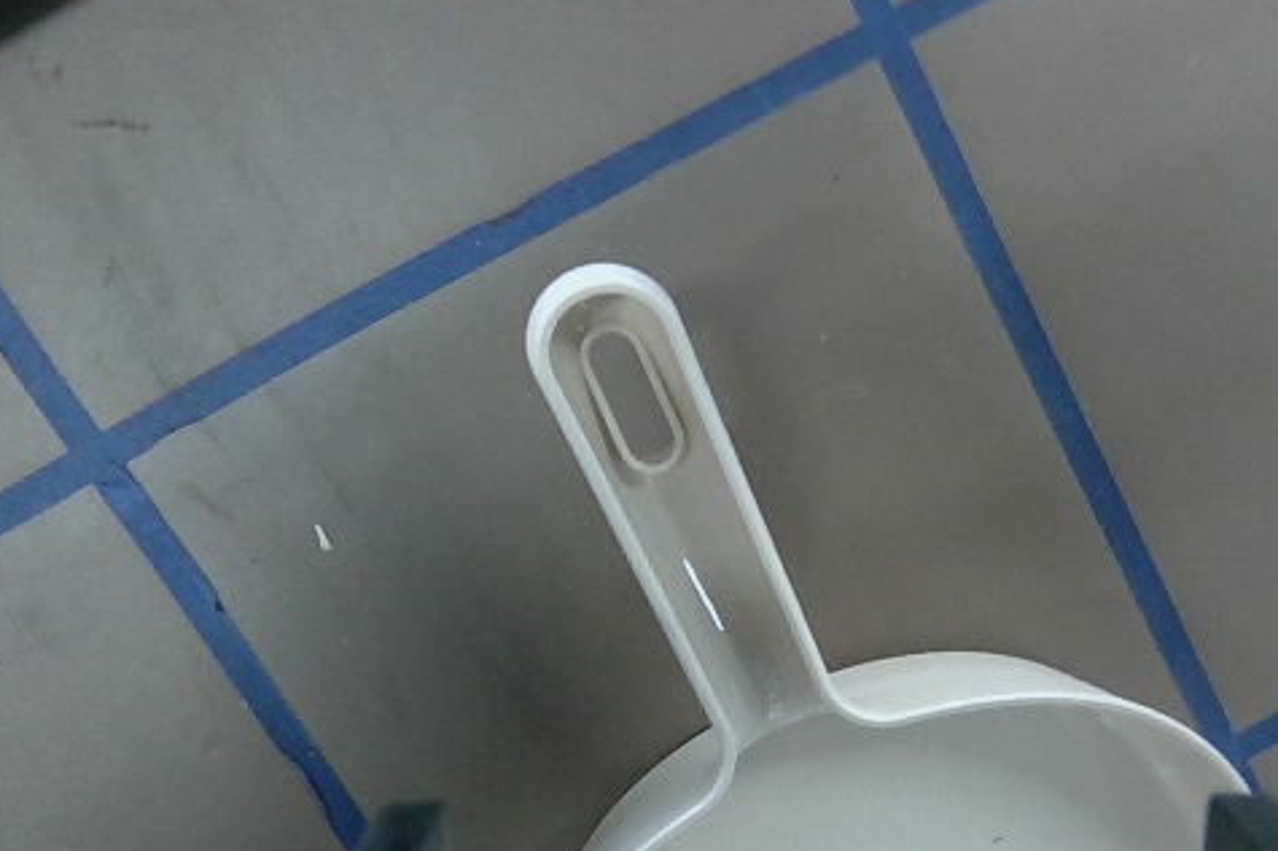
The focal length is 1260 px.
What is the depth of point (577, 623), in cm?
35.9
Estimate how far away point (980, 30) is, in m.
0.339
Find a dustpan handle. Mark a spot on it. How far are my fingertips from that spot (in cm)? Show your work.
Where the fingertips would meet: at (824, 806), depth: about 15.9 cm
Dustpan handle: at (609, 343), depth: about 34.5 cm
Forward = object depth - fingertip depth = 34.5 - 15.9 = 18.6 cm
Right of the fingertips: about -4.6 cm
Down from the fingertips: about -8.2 cm
Distance = sqrt(forward^2 + right^2 + down^2) = sqrt(18.6^2 + (-4.6)^2 + (-8.2)^2) = 20.8 cm
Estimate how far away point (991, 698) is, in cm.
30.6
